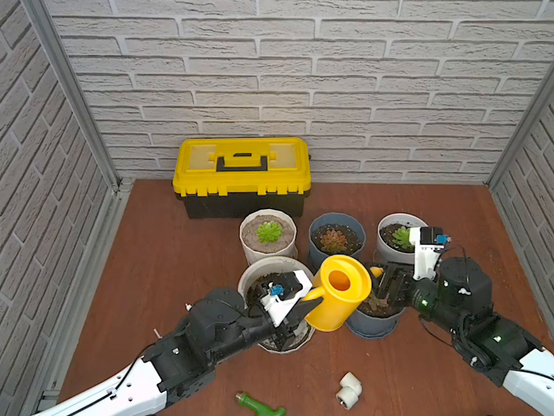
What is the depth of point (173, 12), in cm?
87.6
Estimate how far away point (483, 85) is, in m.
1.015
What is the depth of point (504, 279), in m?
1.021
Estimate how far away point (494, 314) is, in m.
0.597
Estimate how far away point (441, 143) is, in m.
1.160
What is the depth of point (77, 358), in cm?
89.3
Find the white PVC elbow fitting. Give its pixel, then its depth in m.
(350, 388), 0.821 m
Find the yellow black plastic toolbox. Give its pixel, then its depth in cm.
(215, 178), 101.7 cm
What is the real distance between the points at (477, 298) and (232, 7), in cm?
75.6
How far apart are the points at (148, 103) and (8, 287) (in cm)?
55.1
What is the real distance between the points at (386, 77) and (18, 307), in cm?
99.0
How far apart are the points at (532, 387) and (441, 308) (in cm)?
15.6
